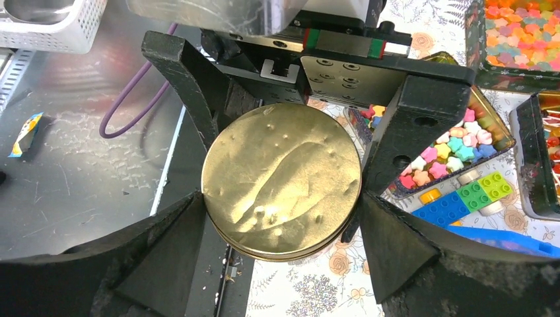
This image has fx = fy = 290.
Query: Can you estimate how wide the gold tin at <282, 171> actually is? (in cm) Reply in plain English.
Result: Something like 7.9 centimetres.
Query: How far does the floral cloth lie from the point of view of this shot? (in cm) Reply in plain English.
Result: The camera is 38.0 centimetres from the floral cloth.
